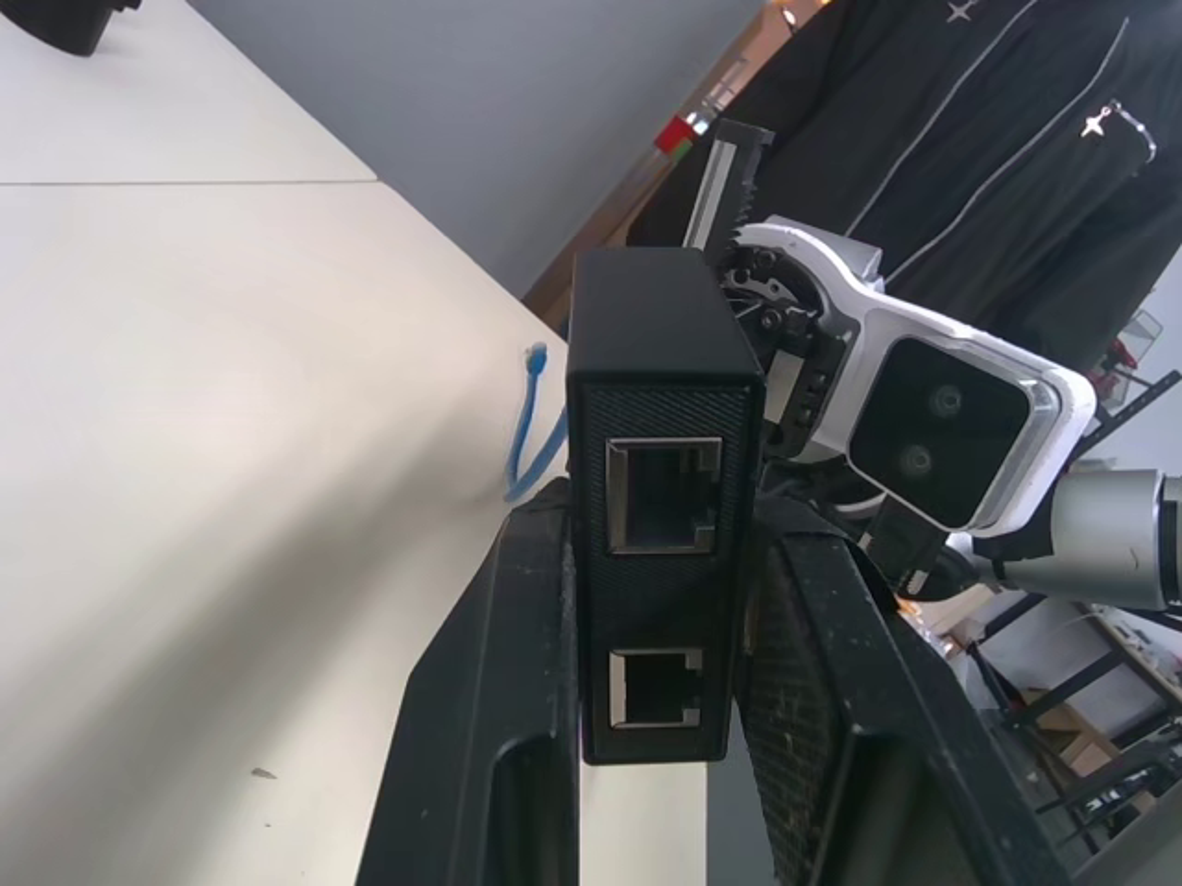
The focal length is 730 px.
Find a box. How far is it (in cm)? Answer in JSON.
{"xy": [662, 501], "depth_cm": 8.0}
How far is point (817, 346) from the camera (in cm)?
17.6
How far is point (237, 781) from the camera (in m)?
0.191
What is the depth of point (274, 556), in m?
0.253
